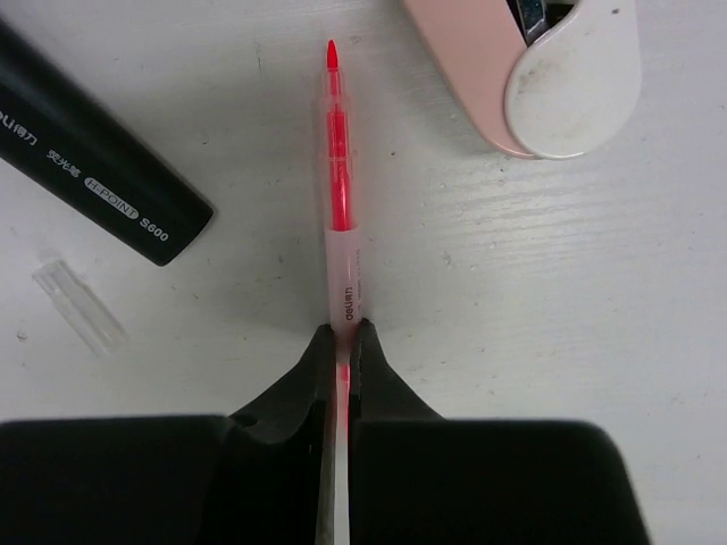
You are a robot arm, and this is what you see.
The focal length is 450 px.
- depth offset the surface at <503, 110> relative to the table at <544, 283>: -5.1 cm
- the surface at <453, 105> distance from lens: 11.3 cm
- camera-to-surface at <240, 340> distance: 15.3 cm
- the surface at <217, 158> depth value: 12.0 cm
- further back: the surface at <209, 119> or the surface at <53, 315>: The surface at <53, 315>
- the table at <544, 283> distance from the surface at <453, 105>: 6.3 cm
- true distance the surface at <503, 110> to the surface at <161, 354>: 13.4 cm
